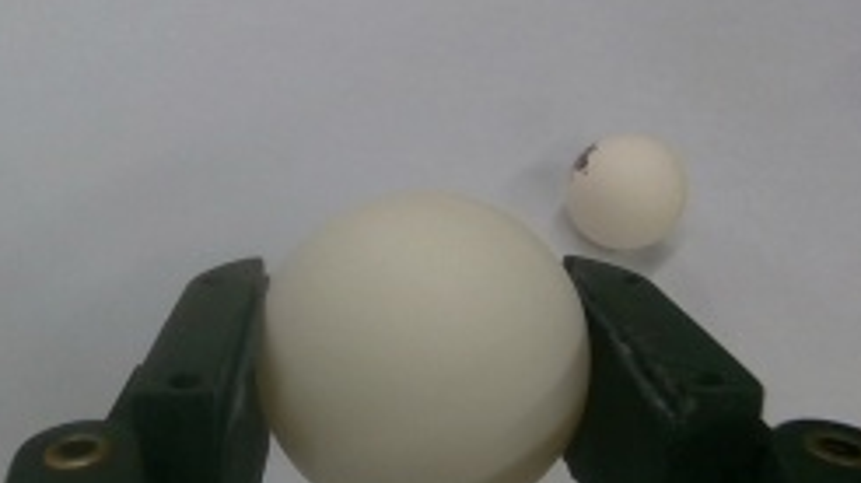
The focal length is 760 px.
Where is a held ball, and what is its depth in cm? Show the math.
Pixel: (624, 187)
Opposite edges: (573, 180), (685, 208)
Apparent size = √((685 − 573)² + (208 − 180)²) = 115 px
True size ≈ 3.8 cm
Distance from the camera = focal length × true size / apparent size = 760 × 3.8 / 115 = 25.1 cm
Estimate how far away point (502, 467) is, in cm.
7.1
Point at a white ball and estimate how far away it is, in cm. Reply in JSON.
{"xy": [425, 358], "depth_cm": 6.9}
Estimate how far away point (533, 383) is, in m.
0.071
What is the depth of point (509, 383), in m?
0.069
